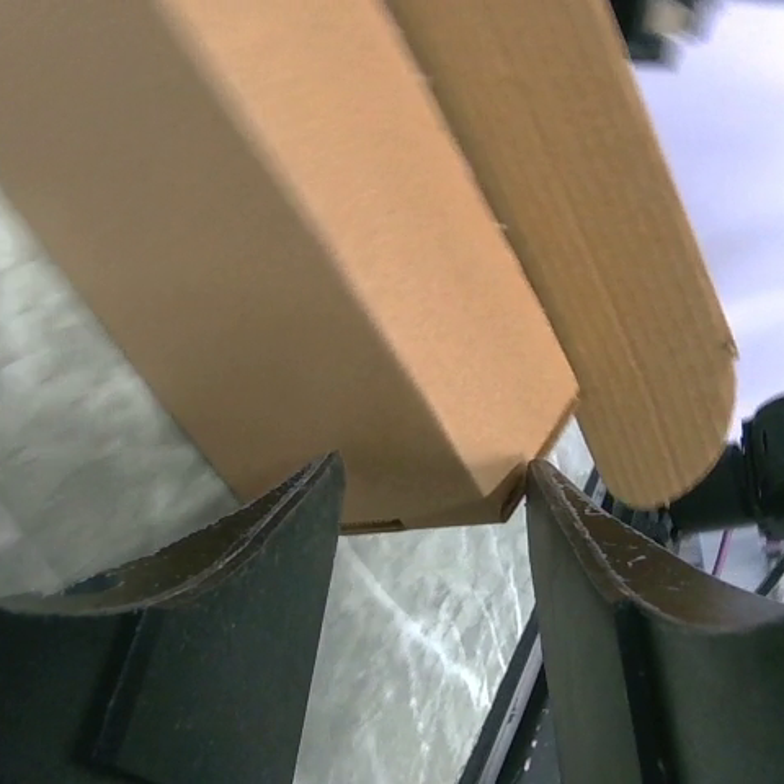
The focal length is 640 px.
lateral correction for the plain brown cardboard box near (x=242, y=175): left: 1.4 inches
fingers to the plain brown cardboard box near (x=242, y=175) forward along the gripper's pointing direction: 1.1 inches
